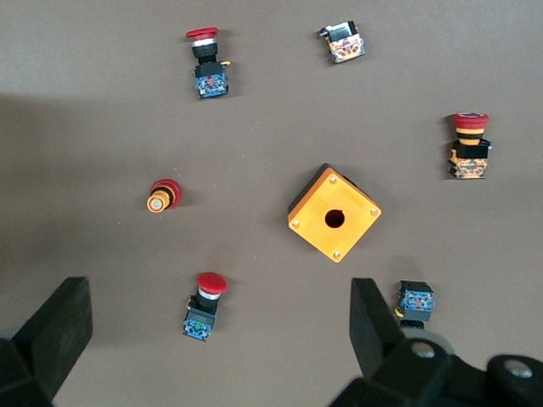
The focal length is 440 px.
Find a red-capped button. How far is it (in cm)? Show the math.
Location: (212, 284)
Edge pixels: (197, 283), (226, 283)
Size in the image = 226 − 197 = 29 px
Real size ≈ 3.6 cm
Distance = focal length × real size / size in the image = 440 × 3.6 / 29 = 54.6 cm
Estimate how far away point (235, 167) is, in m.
0.546
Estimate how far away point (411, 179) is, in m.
0.538
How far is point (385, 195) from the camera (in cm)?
54.3
